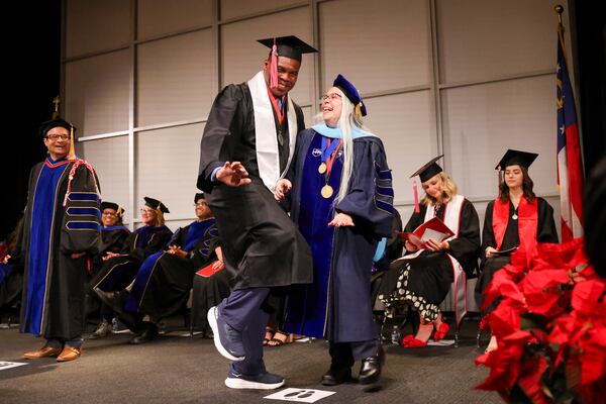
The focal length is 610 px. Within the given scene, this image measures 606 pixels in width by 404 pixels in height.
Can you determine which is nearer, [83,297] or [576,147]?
[83,297]

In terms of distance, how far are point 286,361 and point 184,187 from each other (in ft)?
14.0

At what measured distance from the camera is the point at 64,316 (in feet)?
13.5

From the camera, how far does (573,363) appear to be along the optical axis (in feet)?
3.90

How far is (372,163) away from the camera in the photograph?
9.99 ft

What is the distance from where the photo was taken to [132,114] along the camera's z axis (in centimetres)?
807

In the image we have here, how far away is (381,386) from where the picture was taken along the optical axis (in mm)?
2838

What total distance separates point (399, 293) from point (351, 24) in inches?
141

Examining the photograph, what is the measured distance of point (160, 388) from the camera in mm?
3006

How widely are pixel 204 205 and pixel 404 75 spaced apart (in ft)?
8.30

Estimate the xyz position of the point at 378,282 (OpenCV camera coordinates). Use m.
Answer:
(0.59, 0.62, 4.78)

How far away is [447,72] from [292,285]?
4067 millimetres

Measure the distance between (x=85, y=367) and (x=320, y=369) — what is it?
146 centimetres

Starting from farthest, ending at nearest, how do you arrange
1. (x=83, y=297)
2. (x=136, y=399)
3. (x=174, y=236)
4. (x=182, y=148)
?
(x=182, y=148) → (x=174, y=236) → (x=83, y=297) → (x=136, y=399)

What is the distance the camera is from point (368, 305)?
2920 mm

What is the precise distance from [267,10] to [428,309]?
4445 mm

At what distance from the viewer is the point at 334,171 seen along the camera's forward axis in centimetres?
306

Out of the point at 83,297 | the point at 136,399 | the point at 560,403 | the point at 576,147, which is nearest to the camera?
the point at 560,403

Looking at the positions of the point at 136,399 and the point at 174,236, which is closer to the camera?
the point at 136,399

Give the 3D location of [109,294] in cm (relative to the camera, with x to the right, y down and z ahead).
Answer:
(-165, 79, 524)

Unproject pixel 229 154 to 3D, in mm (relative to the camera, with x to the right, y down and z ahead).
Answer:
(-357, -234, 2998)

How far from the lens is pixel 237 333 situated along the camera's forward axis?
2732 mm

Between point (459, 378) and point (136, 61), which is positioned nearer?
point (459, 378)
